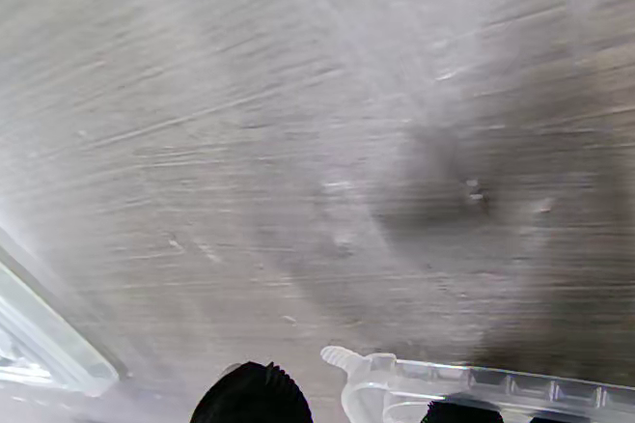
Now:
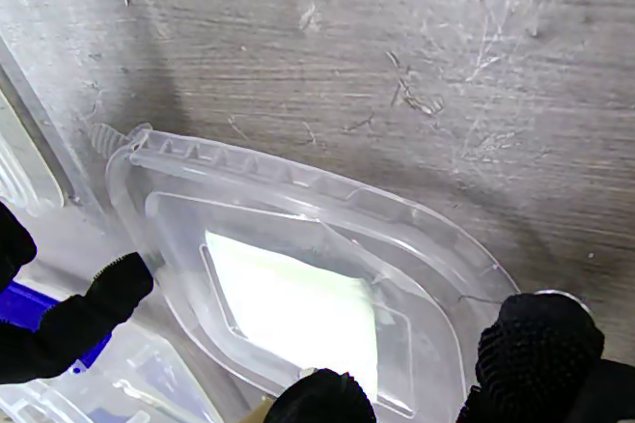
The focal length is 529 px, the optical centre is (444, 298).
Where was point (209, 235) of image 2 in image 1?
hidden
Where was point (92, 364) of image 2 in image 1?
out of view
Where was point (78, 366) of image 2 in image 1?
out of view
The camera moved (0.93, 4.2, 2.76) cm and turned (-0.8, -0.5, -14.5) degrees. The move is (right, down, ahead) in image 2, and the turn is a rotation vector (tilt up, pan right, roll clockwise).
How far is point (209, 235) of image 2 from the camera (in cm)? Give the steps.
In image 1: hidden, so can't triangulate
Estimated depth: about 21.9 cm
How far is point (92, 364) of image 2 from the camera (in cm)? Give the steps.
In image 1: out of view, so can't triangulate
Estimated depth: about 28.3 cm
